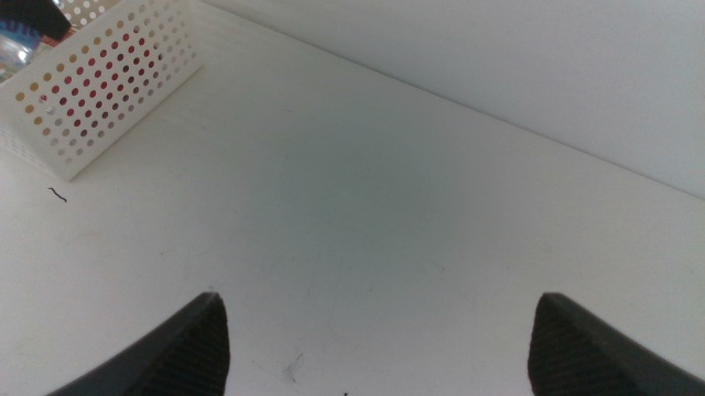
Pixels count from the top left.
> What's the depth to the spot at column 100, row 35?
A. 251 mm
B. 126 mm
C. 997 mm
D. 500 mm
D. 500 mm
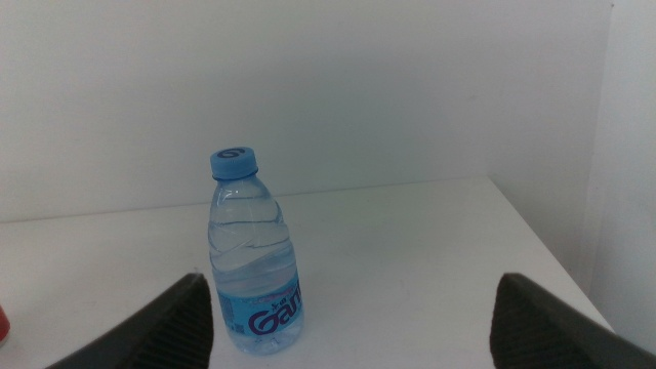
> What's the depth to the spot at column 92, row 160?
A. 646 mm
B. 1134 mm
A. 646 mm
